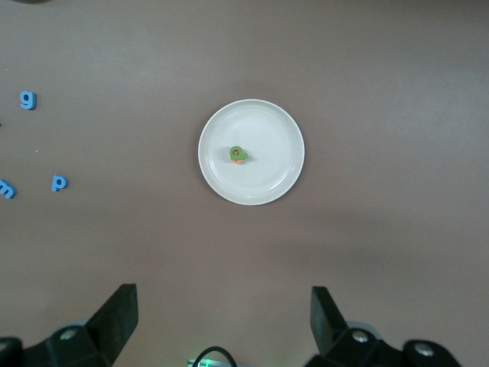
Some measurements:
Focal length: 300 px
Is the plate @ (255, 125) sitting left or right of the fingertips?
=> For the plate, it's right.
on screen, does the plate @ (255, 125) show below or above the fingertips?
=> In the frame, the plate @ (255, 125) is above the fingertips.
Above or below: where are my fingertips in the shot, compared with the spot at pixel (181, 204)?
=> In the shot, the fingertips are below the spot at pixel (181, 204).
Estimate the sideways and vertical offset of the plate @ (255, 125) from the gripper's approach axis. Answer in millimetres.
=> Go 32 millimetres to the right and 125 millimetres up.
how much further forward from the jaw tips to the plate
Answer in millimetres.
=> 418 millimetres.
